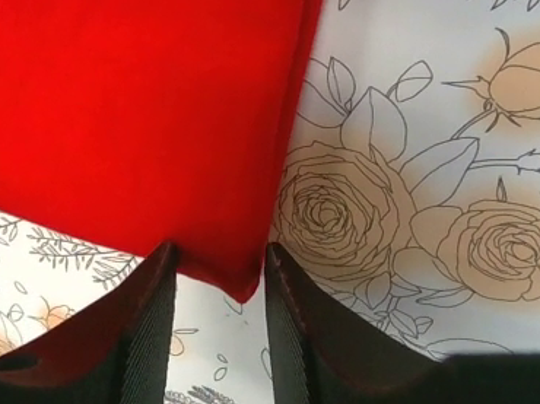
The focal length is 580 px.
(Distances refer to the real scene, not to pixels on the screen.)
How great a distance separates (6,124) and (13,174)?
0.053 ft

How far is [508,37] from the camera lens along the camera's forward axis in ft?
0.381

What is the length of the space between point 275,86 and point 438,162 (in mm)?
41

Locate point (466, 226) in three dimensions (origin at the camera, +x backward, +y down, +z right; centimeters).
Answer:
(-13.6, 0.6, 4.5)

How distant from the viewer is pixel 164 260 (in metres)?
0.128

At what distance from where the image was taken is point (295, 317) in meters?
0.096

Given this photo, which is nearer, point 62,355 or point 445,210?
point 62,355

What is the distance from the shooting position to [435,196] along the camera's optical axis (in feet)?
0.446

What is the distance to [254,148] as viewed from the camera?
144 millimetres

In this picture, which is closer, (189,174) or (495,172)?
(495,172)

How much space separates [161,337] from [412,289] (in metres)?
0.069

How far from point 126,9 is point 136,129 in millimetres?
31

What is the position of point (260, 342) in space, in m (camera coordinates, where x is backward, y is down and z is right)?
(-0.176, 0.042, -0.003)

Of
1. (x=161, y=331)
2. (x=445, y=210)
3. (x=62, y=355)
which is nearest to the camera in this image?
(x=62, y=355)

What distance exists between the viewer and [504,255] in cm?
13.6

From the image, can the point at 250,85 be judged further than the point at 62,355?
Yes

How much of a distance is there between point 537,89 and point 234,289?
9.2 cm

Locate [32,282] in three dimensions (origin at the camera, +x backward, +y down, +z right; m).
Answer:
(-0.204, 0.029, -0.087)

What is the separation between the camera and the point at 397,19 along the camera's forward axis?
0.122 m

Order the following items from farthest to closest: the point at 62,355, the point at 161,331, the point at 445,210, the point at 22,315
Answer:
the point at 22,315 → the point at 445,210 → the point at 161,331 → the point at 62,355

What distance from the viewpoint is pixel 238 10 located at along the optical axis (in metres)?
0.130

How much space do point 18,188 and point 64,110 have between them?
0.117ft

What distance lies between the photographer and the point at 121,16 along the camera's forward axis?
0.139 meters
